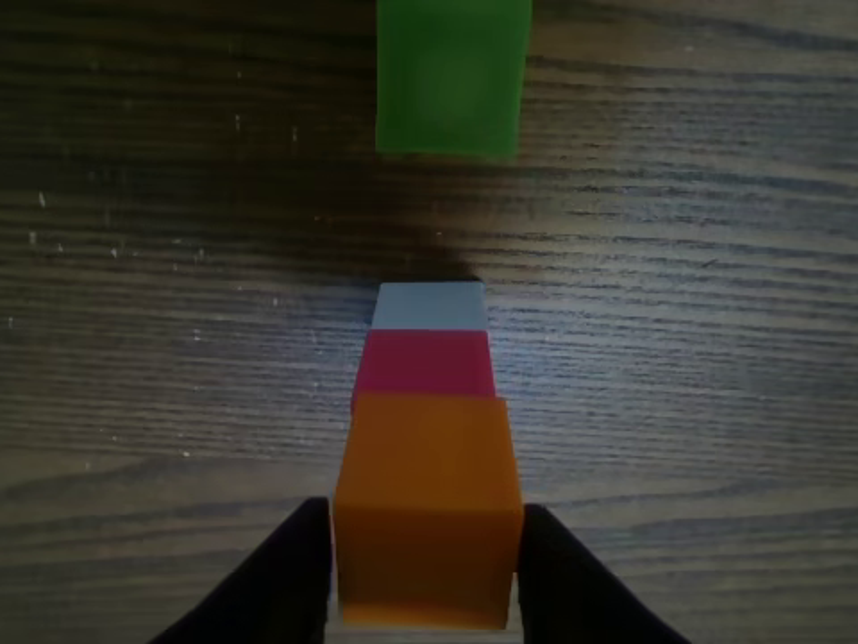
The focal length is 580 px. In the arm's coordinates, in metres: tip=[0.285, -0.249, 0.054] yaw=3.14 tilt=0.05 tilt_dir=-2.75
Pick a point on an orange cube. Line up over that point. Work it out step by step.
Orange cube: at (426, 499)
Going straight down, the gripper lands at: (417, 538)
Offset right in the image ≈ 0.002 m
Offset up in the image ≈ 0.018 m
Image right, in the arm's axes = (cos(yaw), sin(yaw)) = (cos(3.14), sin(3.14)) = (-1.000, 0.002)
Image up, in the arm's axes = (-sin(yaw), cos(yaw)) = (-0.002, -1.000)
Move = offset right * image right + offset up * image up = 0.002 * (-1.000, 0.002) + 0.018 * (-0.002, -1.000) = (-0.002, -0.018) m
Target = tip + move = (0.285, -0.249) + (-0.002, -0.018) = (0.283, -0.267) m
Length of the move = sqrt((-0.002)^2 + (-0.018)^2) = 0.018 m
Lined up already (within 0.02 m)? 0.018 < 0.02, so yes
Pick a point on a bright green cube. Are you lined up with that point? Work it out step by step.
Bright green cube: at (451, 42)
Going straight down, the gripper lands at: (417, 538)
Offset right in the image ≈ 0.007 m
Offset up in the image ≈ 0.074 m
Image right, in the arm's axes = (cos(yaw), sin(yaw)) = (cos(3.14), sin(3.14)) = (-1.000, 0.002)
Image up, in the arm's axes = (-sin(yaw), cos(yaw)) = (-0.002, -1.000)
Move = offset right * image right + offset up * image up = 0.007 * (-1.000, 0.002) + 0.074 * (-0.002, -1.000) = (-0.007, -0.074) m
Target = tip + move = (0.285, -0.249) + (-0.007, -0.074) = (0.278, -0.323) m
Length of the move = sqrt((-0.007)^2 + (-0.074)^2) = 0.074 m
Lined up (within 0.02 m)? 0.074 >= 0.02, so no
